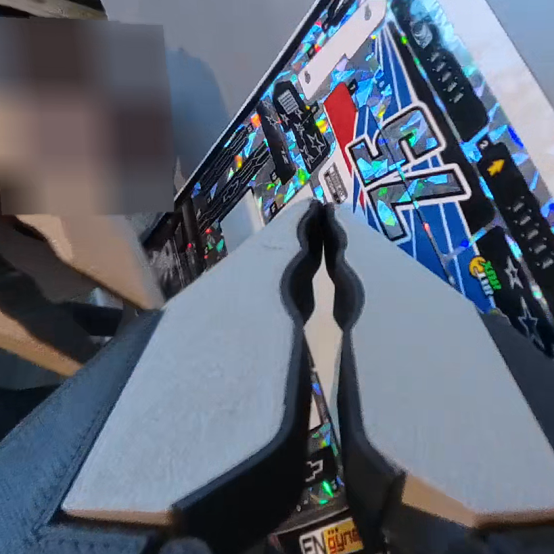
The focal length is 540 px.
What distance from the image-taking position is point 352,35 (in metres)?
0.151

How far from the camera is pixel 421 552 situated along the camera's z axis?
71 millimetres

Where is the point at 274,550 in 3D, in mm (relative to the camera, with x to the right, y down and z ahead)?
(1, 83, 169)

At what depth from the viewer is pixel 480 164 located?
11.5 centimetres

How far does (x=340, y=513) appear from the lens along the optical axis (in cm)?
14.6

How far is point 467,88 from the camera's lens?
0.387 ft

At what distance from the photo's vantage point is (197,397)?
81mm

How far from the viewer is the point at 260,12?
19.3 cm

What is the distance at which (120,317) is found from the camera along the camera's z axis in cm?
21.0

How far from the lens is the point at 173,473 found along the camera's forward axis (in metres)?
0.070
